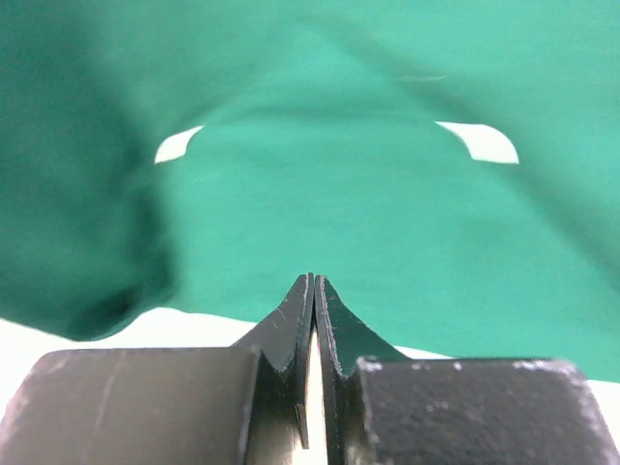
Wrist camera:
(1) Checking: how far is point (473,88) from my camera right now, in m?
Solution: 0.256
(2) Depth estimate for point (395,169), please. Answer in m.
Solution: 0.289
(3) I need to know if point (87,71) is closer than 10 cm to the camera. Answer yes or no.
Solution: no
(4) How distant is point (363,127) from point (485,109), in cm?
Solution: 8.5
